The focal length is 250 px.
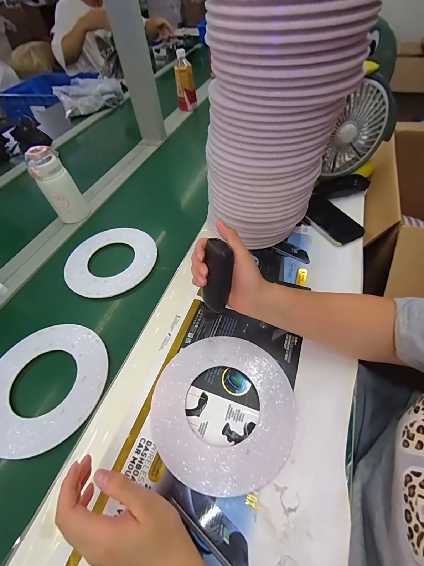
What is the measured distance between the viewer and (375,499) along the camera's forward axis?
31.8 centimetres

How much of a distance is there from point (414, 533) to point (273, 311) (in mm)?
236

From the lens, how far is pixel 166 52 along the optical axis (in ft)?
5.159

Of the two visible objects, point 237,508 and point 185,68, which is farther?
point 185,68

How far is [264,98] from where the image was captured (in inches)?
14.72

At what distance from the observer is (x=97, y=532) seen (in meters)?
0.215

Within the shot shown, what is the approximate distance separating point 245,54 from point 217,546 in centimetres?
61.3

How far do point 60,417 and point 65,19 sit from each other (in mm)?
2051

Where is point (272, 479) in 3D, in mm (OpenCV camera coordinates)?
(72, 233, 299)

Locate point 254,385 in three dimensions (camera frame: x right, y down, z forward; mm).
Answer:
(61, 147, 362)

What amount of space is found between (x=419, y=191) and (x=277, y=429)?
856 mm

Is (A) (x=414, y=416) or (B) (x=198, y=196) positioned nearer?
(A) (x=414, y=416)

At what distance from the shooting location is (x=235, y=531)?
0.907 ft

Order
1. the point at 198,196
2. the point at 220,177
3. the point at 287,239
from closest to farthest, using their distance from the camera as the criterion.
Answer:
1. the point at 220,177
2. the point at 287,239
3. the point at 198,196

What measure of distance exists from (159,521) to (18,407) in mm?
274

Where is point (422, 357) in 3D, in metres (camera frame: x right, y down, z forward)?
(0.258, 0.091, 0.308)

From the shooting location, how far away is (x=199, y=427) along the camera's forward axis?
13.36 inches

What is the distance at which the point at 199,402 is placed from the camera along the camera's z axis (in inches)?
14.19

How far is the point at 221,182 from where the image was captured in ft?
1.574

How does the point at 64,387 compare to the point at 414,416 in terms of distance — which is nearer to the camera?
the point at 414,416

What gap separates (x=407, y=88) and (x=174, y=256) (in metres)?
2.080

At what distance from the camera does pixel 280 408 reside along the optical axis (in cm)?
34.1

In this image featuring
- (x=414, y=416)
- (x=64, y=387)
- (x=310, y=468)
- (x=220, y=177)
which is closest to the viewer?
(x=414, y=416)
